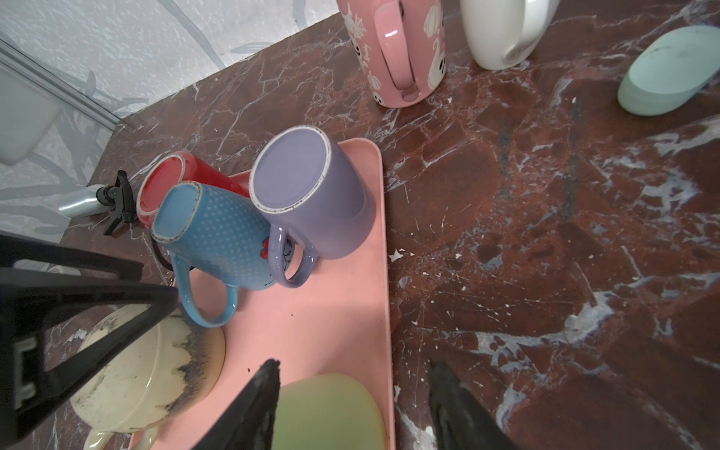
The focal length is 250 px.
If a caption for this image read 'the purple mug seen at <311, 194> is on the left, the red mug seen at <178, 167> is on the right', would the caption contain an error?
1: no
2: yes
2
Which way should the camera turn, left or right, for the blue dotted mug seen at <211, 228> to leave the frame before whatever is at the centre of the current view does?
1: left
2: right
2
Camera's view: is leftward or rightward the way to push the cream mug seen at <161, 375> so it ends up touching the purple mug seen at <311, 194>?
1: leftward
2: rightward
2
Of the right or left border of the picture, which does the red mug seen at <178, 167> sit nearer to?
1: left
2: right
1
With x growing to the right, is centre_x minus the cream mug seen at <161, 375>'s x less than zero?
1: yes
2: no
2
